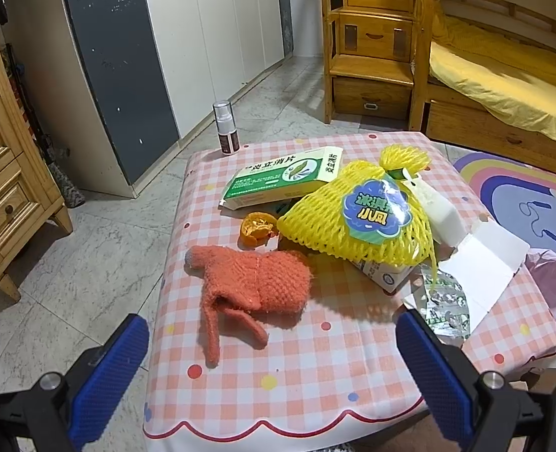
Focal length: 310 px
(1) Give me the range from the camera to the surface at (286, 410). [centimetres] Number only.
Solution: 22.9
(2) Guess how far the surface at (479, 169) is from the lens. [centimetres] Number only.
Solution: 114.9
(3) Along the viewing direction, how far away is the surface at (312, 94) (centimetres)? Number only.
Solution: 182.7
(4) What's the length of the vector from the surface at (314, 434) to the surface at (239, 176) (centimetres)? Number only.
Solution: 34.2
(5) I'd like the distance from the camera to the surface at (239, 176). [centimetres] Number only.
Solution: 43.5
(6) Roughly how far is the surface at (479, 169) from the surface at (312, 94) in the actual scene (centimetres)? Number only.
Solution: 112.4
(7) Would you say the surface at (38, 175) is behind the surface at (314, 434), depth-wise, from the camera's view?
Solution: yes
